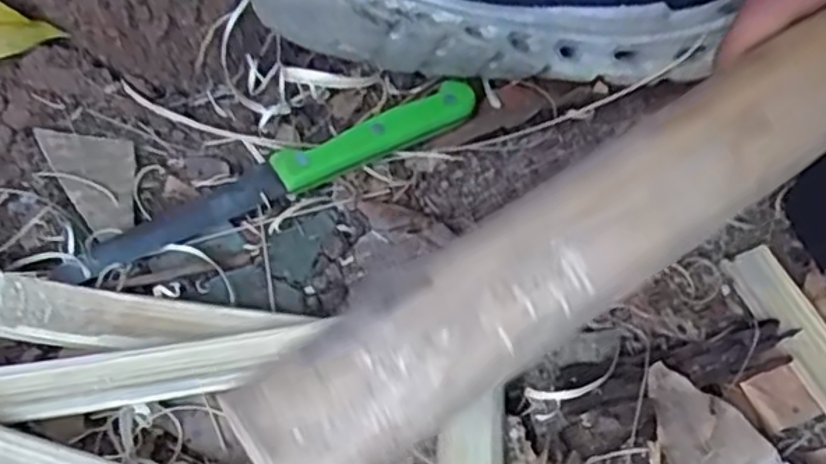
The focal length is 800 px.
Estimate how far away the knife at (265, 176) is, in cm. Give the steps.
Opposite edges: (51, 277), (475, 91)
True size parallel to the image plane ≈ 23.6 cm
Apparent size = √((475 − 51)² + (277 − 91)²) = 463 px
Distance = focal length × true size ÷ apparent size = 800 × 23.6 ÷ 463 = 40.8 cm
